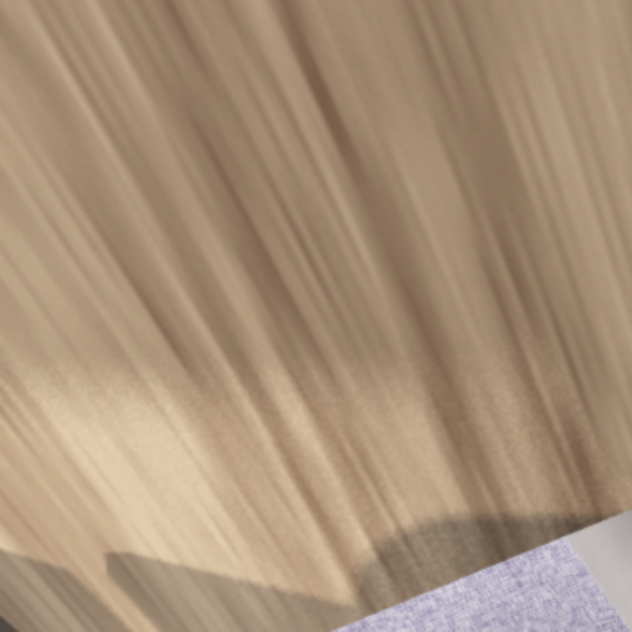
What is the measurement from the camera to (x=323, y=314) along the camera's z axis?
0.280ft

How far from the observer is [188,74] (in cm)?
7.5

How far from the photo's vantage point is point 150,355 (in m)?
0.085

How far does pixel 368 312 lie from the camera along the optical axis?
8.6 cm

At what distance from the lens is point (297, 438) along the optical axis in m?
0.091

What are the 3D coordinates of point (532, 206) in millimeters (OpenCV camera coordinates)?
(28, -14, 83)

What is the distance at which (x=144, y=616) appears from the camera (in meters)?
0.100

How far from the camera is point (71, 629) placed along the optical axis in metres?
0.099

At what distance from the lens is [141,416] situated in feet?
0.289

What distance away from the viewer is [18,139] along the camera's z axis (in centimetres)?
7.5
